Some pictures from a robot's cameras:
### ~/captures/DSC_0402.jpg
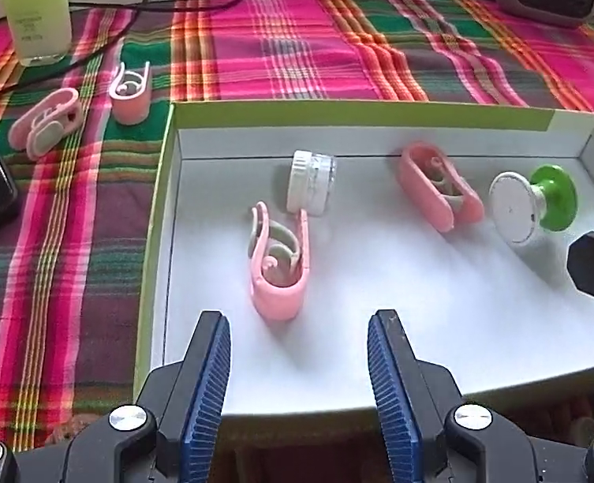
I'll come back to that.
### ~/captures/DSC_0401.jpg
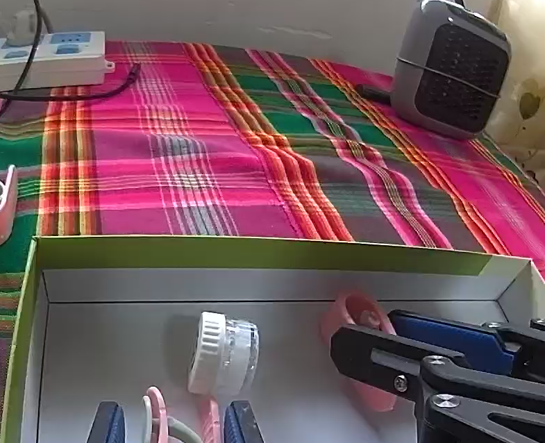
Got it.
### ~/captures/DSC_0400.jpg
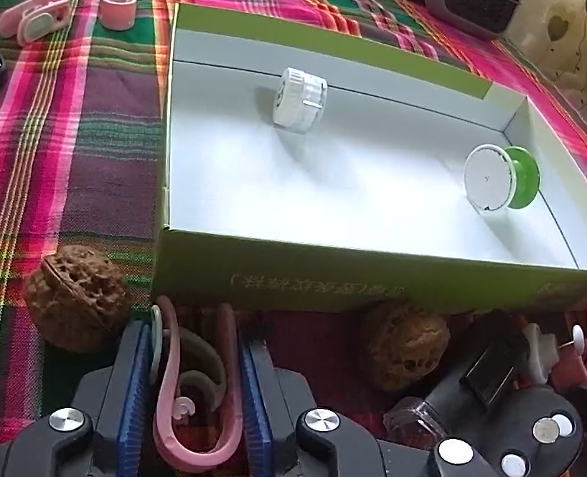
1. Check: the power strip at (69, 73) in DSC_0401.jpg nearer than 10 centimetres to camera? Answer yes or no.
no
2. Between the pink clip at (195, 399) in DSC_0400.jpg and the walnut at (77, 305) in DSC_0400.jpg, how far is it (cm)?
I'd say 4.3 centimetres.
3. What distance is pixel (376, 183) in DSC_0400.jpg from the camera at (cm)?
Its depth is about 20.4 centimetres.
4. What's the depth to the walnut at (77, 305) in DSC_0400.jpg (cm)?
Roughly 10.1 centimetres from the viewpoint.
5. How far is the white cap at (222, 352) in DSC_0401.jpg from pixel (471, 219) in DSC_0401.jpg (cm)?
Best guess: 23.9 centimetres.
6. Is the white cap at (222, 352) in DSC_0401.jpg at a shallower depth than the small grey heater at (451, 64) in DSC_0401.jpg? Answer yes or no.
yes
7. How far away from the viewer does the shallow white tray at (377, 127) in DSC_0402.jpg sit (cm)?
About 23.5 centimetres.
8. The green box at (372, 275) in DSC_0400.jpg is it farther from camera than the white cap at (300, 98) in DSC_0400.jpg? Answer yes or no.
no
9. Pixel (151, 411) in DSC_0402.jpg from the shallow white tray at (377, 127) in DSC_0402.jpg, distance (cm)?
18.7 centimetres
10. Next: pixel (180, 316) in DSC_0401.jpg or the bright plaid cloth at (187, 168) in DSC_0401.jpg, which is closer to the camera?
Looks like pixel (180, 316) in DSC_0401.jpg.
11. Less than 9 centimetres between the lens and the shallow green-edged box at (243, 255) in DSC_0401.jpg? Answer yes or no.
no
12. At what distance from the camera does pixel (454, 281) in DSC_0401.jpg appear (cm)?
Estimated at 20.2 centimetres.
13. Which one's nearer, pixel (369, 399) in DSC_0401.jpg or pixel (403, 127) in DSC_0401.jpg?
Pixel (369, 399) in DSC_0401.jpg is in front.
